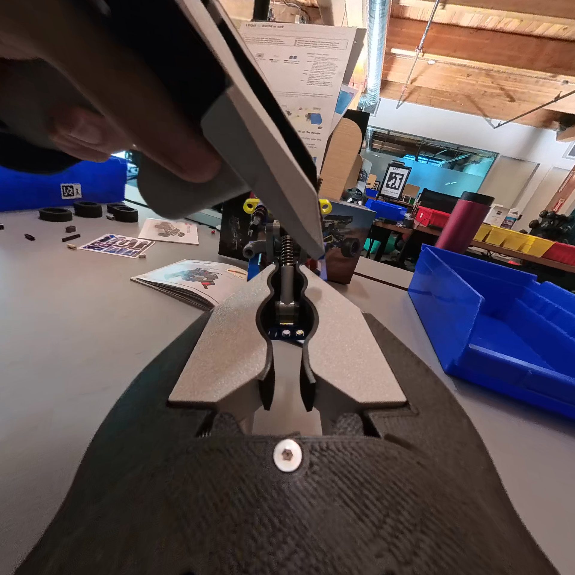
When the point at <204, 276> and the point at <510, 76> are compared by camera distance, the farther is the point at <510, 76>.
The point at <110, 145> appears at a camera distance of 3.8 inches.
The point at <487, 70> is at a depth of 182.9 inches.
Between the point at <327, 79> and the point at <546, 451>, the one that lies farther from the camera is the point at <327, 79>.
From where the picture was taken, the point at <343, 65> is about 20.8 inches away.
